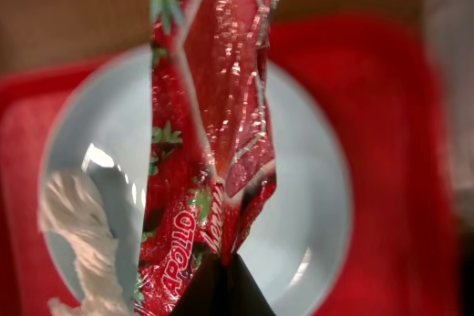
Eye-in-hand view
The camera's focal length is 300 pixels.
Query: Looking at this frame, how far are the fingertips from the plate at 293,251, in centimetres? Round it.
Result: 9
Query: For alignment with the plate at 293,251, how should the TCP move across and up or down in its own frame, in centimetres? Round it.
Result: right: 4 and down: 5
